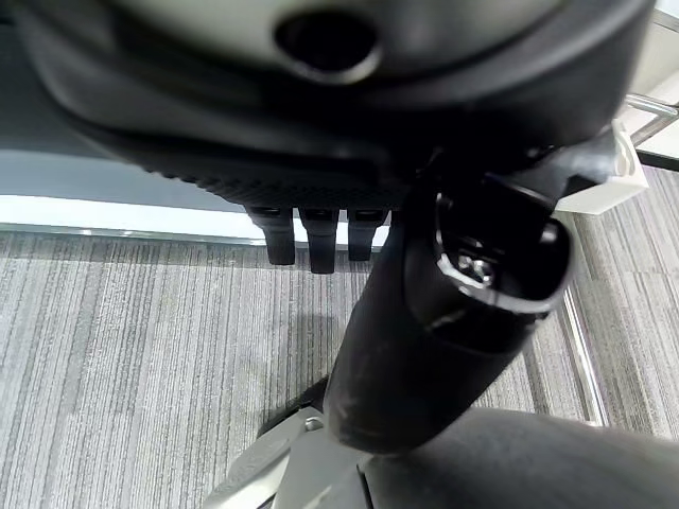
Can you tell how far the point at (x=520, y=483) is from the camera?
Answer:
Roughly 7.9 cm.
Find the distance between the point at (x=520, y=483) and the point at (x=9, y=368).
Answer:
Roughly 66.9 cm.
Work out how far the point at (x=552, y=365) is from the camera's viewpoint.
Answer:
Roughly 69.9 cm.
